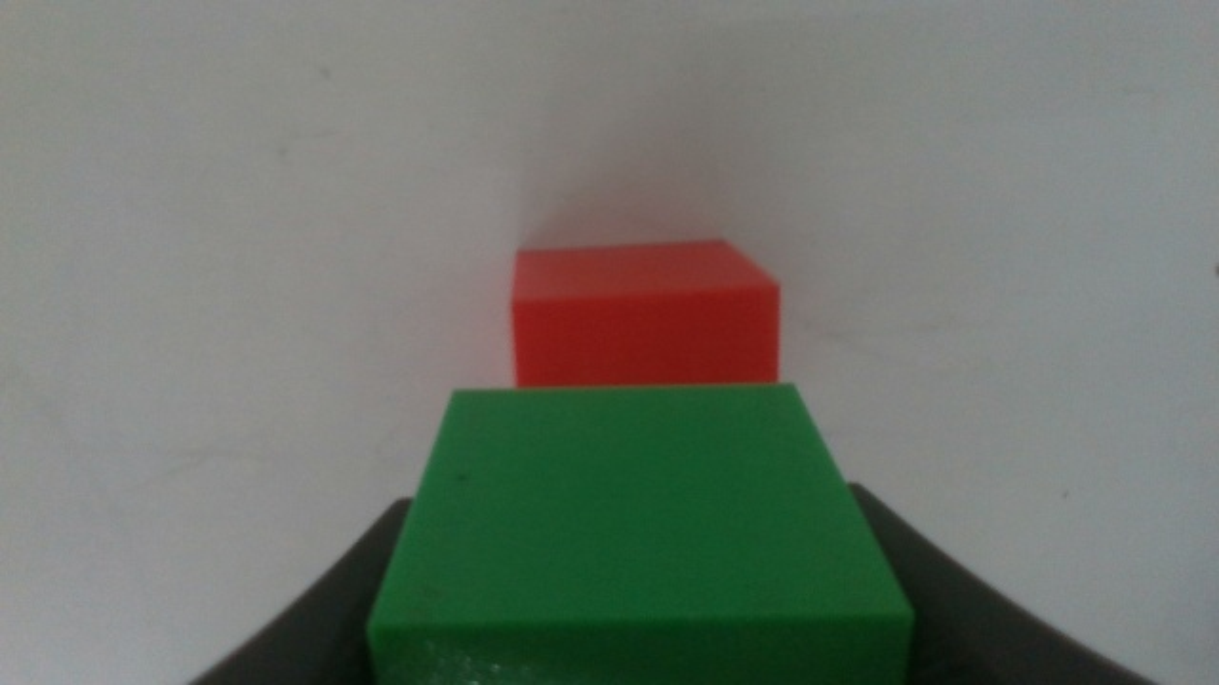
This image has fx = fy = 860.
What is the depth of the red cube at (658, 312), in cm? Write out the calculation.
True size ~ 5.3 cm
Edge pixels: (511, 316), (779, 310)
Size in the image = sqrt((779 - 511)**2 + (316 - 310)**2) = 268 px
Distance from the camera = focal length * true size / size in the image = 860 * 5.3 / 268 = 17.0 cm
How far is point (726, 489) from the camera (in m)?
0.10
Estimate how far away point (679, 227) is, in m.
0.20
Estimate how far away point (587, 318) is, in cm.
16.2
